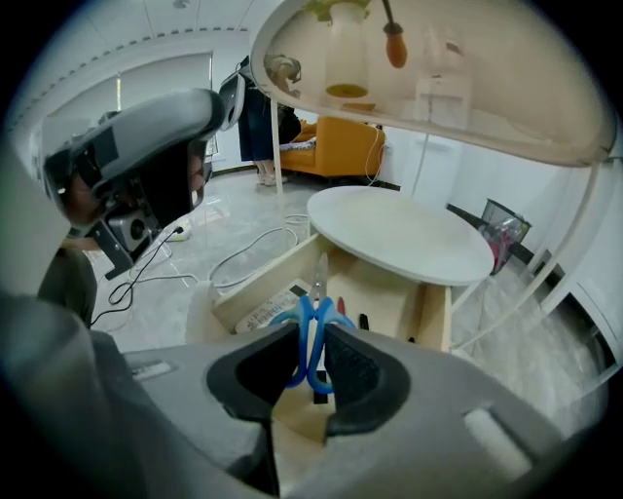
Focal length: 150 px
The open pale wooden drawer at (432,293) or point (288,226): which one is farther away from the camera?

Point (288,226)

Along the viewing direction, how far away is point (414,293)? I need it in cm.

24.8cm

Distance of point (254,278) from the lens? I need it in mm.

185mm

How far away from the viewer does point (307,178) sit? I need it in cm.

154.9cm

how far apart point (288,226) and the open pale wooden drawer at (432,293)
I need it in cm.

57.5cm

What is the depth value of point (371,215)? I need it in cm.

27.8cm

